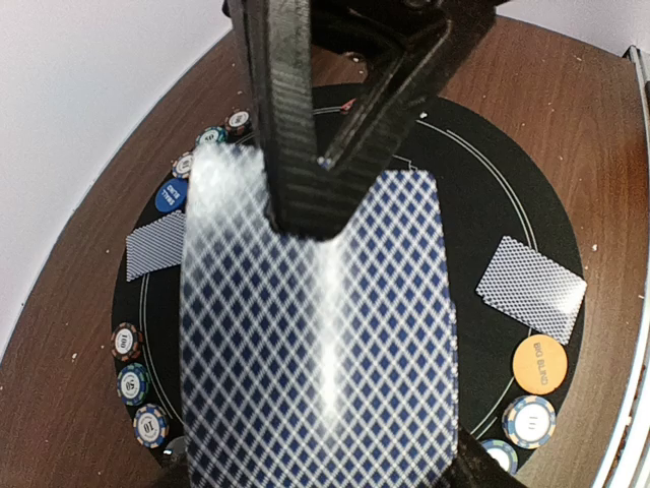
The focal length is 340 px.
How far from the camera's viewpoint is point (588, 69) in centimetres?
35.0

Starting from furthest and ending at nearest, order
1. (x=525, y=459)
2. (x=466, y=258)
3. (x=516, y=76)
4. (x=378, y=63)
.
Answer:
1. (x=516, y=76)
2. (x=466, y=258)
3. (x=525, y=459)
4. (x=378, y=63)

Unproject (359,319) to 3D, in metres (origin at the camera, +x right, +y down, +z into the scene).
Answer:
(0.005, 0.014, 0.072)

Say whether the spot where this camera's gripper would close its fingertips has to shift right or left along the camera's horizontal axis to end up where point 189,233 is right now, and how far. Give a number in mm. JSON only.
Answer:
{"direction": "left", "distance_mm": 32}

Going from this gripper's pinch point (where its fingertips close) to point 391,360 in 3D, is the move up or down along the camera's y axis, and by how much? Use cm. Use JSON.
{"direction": "up", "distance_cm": 3.0}

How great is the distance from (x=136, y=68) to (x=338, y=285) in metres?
0.581

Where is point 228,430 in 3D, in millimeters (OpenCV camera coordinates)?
(-21, 36, 61)

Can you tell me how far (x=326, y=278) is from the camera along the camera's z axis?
73 millimetres

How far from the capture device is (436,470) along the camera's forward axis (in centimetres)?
6.2

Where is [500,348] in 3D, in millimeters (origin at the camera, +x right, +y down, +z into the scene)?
(132, 74, 243)

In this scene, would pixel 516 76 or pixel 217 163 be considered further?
pixel 516 76

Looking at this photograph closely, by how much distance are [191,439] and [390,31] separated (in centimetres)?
11.0

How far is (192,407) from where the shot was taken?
61 millimetres

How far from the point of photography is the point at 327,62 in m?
0.429

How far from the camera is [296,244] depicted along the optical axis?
73 mm

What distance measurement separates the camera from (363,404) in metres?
0.067

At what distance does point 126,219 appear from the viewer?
38.2 centimetres

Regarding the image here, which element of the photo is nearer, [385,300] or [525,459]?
[385,300]

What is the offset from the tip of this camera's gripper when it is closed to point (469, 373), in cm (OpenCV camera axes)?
(10.5, 4.0, 14.8)

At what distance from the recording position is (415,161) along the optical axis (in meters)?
0.329

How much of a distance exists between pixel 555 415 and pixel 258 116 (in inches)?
10.54

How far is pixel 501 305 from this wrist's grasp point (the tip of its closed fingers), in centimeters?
21.2

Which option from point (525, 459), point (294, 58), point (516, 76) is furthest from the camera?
point (516, 76)

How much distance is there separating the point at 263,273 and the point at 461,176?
0.290 meters

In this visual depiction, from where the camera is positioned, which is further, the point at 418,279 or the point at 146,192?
the point at 146,192

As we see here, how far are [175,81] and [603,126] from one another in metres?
0.648
